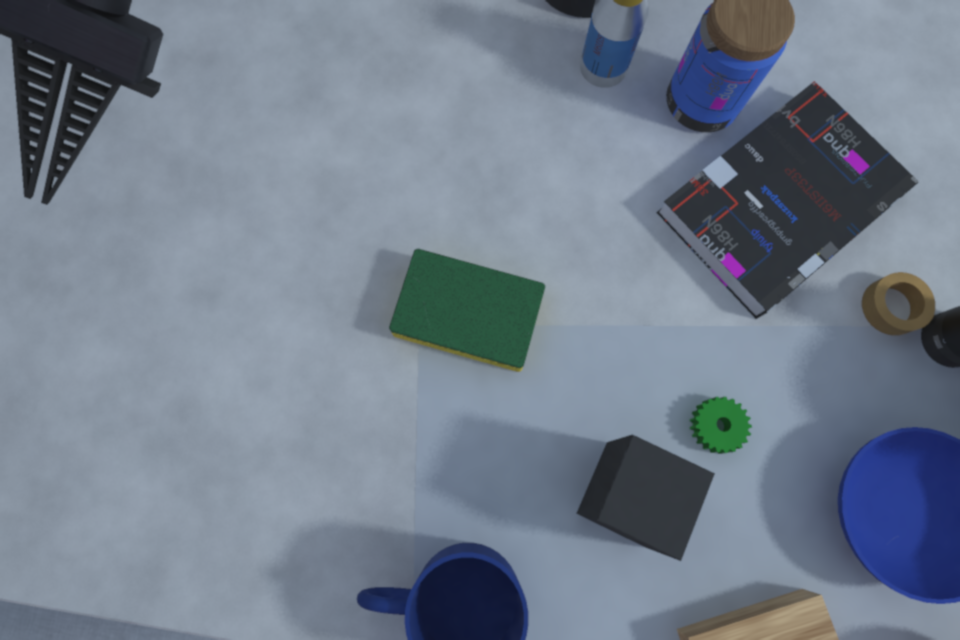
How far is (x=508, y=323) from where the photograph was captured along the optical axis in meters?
0.53

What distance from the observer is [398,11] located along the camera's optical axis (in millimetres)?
626

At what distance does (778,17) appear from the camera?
491mm

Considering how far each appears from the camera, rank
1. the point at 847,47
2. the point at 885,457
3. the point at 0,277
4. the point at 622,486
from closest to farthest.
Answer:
the point at 622,486 < the point at 885,457 < the point at 0,277 < the point at 847,47

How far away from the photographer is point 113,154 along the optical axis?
1.935ft

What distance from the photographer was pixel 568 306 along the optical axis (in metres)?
0.56

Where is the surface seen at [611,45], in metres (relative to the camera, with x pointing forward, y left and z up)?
(0.551, -0.107, 0.224)

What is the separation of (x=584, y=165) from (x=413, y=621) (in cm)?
38.9

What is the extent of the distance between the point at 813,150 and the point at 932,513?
0.996ft

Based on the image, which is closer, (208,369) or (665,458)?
(665,458)

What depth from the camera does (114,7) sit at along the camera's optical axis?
0.36 metres

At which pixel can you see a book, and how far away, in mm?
(786,199), 558 mm

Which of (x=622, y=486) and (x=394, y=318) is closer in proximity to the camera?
(x=622, y=486)

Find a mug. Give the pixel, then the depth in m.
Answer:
(458,598), 0.503 m

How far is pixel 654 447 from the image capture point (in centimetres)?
44.4

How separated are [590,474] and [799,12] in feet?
1.54

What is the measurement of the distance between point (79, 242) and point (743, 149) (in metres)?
0.57

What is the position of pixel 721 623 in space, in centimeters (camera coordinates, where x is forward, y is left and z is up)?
(48.5, -17.3, -21.8)

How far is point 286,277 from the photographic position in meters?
0.56
